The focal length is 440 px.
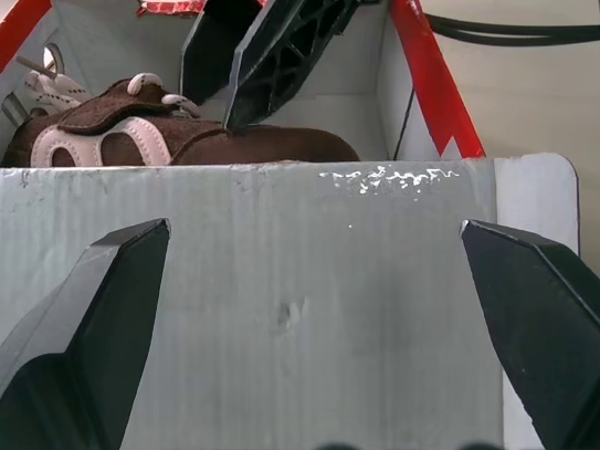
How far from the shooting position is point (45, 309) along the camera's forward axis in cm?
6.5

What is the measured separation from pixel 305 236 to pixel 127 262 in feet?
0.175

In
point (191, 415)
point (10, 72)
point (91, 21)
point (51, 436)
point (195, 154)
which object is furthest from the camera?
point (91, 21)

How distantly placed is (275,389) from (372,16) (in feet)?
0.592

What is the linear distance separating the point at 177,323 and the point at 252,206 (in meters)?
0.037

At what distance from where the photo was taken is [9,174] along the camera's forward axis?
11.7cm

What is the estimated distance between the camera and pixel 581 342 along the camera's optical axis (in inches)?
2.64

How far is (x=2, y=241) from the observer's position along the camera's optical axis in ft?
0.378

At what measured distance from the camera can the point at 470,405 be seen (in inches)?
4.66

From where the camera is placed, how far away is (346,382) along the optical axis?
11.7 centimetres

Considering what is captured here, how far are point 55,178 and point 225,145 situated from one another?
5.8 cm

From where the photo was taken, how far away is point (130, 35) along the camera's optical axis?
8.68 inches

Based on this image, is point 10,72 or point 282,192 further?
point 10,72

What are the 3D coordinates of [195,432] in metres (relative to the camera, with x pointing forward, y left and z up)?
(0.114, 0.027, -0.055)

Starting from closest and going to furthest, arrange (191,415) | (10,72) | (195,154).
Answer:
(191,415) < (195,154) < (10,72)

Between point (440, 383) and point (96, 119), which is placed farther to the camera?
point (96, 119)

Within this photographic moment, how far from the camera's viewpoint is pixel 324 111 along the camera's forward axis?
0.251m

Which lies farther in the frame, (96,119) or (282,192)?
(96,119)

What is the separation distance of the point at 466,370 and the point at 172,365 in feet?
0.256

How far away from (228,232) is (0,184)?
0.065m

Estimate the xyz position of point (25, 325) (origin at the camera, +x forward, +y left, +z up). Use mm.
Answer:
(62, 40, -15)

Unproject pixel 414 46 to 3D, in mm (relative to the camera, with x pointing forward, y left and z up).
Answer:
(176, -46, 72)

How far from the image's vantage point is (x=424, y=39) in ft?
0.543
